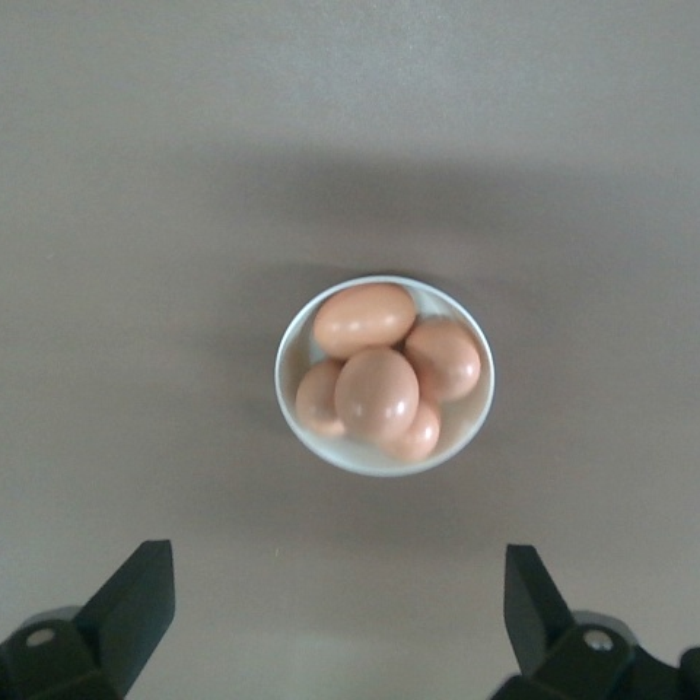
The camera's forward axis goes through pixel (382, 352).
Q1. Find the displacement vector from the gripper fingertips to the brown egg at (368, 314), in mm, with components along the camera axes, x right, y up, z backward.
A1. (3, 80, -138)

